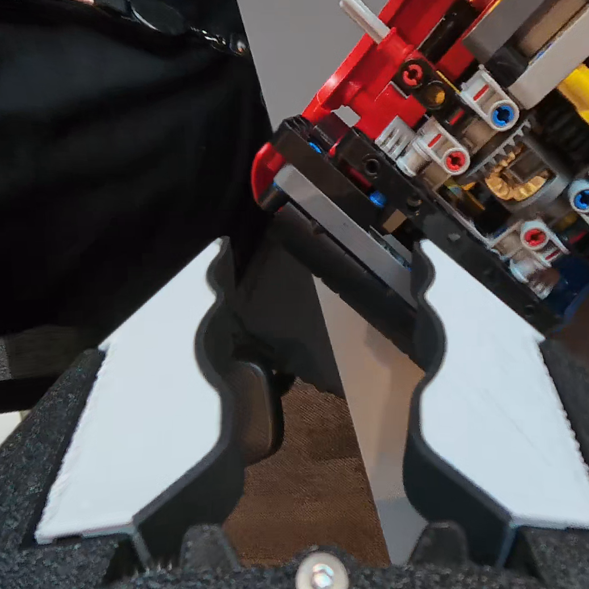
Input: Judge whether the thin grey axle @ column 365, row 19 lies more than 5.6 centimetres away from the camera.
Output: Yes.
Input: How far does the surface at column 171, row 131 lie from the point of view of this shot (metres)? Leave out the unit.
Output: 0.307
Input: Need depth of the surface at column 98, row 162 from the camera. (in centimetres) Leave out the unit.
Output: 28.8
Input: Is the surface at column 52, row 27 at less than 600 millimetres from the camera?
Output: Yes.
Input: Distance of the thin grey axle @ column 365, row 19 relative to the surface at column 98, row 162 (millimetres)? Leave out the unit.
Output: 212
